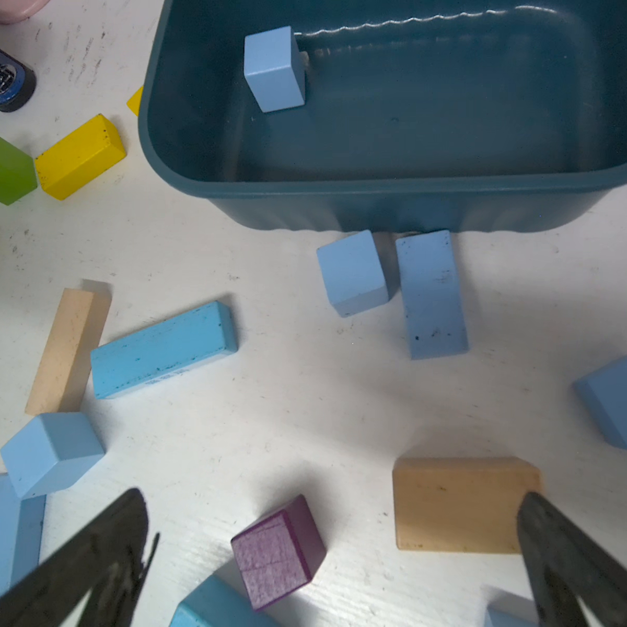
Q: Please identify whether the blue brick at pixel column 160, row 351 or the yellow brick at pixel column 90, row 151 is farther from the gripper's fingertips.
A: The yellow brick.
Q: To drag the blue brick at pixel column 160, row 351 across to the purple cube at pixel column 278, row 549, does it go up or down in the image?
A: Down.
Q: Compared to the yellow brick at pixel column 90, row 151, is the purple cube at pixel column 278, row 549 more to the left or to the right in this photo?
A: Right.
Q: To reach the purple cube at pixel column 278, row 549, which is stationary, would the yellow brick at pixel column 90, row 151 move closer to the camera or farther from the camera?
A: Closer.
